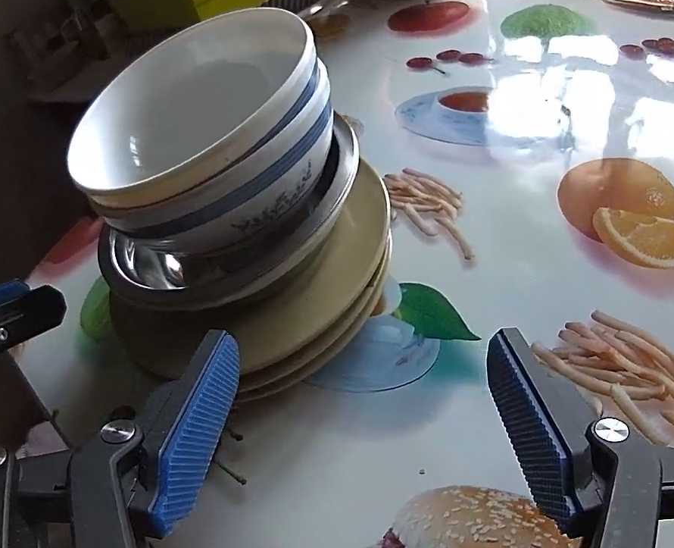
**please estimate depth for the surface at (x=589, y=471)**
Roughly 6.9 centimetres.

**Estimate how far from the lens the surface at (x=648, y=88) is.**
Roughly 24.2 centimetres.

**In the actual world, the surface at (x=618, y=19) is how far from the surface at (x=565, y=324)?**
Roughly 31.6 centimetres.

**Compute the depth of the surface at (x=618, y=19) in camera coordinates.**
Roughly 30.9 centimetres.

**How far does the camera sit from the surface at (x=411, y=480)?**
Roughly 15.6 centimetres.

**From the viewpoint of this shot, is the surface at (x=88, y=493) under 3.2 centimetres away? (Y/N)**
N.

